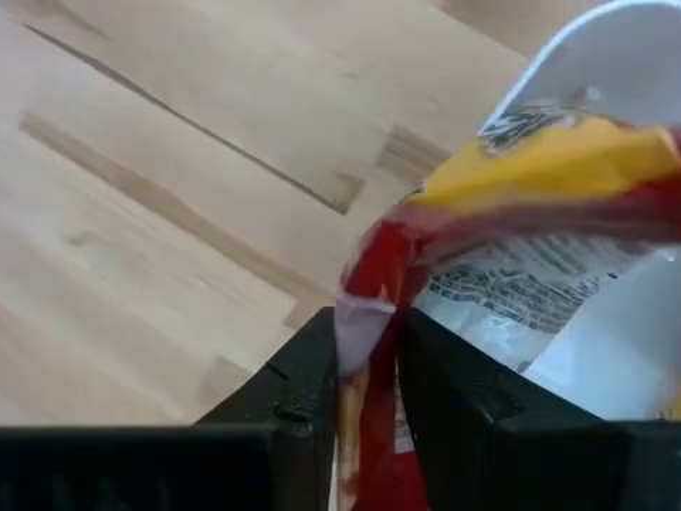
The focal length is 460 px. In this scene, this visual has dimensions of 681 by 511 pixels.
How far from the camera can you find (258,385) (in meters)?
0.07

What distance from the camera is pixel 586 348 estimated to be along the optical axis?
7.23 inches

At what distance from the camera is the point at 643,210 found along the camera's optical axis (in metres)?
0.10

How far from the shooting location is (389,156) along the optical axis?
192 millimetres

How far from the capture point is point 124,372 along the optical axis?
0.768 ft

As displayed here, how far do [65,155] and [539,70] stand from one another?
21.1cm

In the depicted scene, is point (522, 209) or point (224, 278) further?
point (224, 278)

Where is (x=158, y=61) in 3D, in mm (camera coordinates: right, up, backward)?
(-81, 86, -202)

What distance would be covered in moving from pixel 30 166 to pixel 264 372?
215 mm

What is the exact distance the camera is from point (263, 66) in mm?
194

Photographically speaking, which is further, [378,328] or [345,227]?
[345,227]

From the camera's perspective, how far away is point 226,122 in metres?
0.20

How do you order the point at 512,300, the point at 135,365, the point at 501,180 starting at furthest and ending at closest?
1. the point at 135,365
2. the point at 512,300
3. the point at 501,180

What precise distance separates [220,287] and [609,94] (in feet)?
0.55

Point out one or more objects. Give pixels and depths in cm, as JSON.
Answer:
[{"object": "white bin", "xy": [620, 41], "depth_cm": 10.9}, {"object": "red-and-yellow noodle packet", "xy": [549, 169], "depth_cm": 8.8}]

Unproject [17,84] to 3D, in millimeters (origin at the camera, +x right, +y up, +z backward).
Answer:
(-155, 82, -217)

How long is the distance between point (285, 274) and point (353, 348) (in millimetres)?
124

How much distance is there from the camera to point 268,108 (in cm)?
19.7
